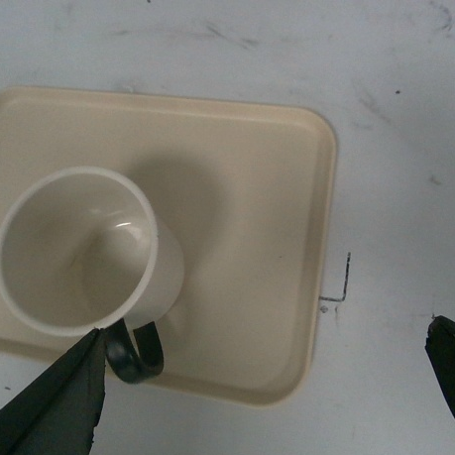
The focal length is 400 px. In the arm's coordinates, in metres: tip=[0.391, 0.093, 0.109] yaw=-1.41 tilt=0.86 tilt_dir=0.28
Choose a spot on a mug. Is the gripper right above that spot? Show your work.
Mug: at (86, 260)
Where the gripper would land: (263, 361)
Gap right in the image: about -0.133 m
Gap up in the image: about 0.072 m
Image right, in the arm's axes = (cos(yaw), sin(yaw)) = (cos(-1.41), sin(-1.41)) = (0.160, -0.987)
Image up, in the arm's axes = (-sin(yaw), cos(yaw)) = (0.987, 0.160)
Move = gap right * image right + gap up * image up = -0.133 * (0.160, -0.987) + 0.072 * (0.987, 0.160) = (0.050, 0.143) m
Target = tip + move = (0.391, 0.093) + (0.050, 0.143) = (0.441, 0.236) m
Length of the move = sqrt(0.050^2 + 0.143^2) = 0.151 m
Lined up (within 0.02 m)? 0.151 >= 0.02, so no
